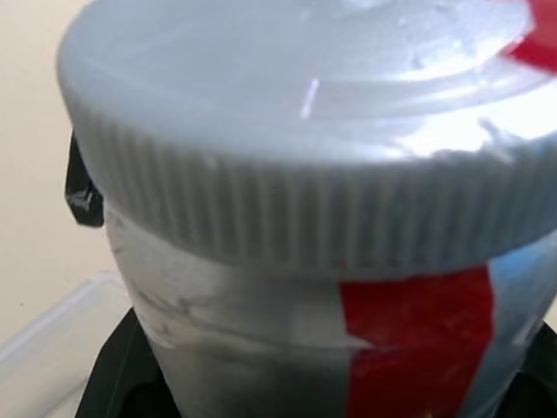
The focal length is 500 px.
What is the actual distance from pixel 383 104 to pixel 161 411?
63 millimetres

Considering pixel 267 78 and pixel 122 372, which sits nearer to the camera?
pixel 267 78

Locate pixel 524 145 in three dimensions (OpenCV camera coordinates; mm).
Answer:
(24, -6, 49)

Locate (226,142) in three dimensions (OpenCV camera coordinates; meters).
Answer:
(-0.005, -0.006, 0.049)

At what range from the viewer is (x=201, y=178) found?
0.050 metres

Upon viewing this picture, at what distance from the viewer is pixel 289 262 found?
0.054 metres

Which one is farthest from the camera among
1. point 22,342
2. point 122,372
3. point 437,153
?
point 22,342

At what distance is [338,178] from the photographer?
1.87 inches

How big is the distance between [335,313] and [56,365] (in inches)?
8.15

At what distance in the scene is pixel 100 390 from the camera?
81 millimetres

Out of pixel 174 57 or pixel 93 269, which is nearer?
pixel 174 57

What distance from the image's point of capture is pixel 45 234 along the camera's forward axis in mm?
293

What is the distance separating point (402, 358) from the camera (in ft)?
0.196

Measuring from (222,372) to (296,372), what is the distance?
0.011 meters

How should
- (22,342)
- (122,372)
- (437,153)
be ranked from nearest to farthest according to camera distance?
(437,153)
(122,372)
(22,342)

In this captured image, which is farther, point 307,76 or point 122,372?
point 122,372

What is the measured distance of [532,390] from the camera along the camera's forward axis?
78mm

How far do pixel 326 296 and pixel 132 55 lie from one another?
1.42 inches

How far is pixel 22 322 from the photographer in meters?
0.242

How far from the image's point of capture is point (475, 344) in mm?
61

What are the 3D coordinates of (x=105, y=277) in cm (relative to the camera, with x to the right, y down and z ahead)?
(-9.4, 3.7, 27.2)
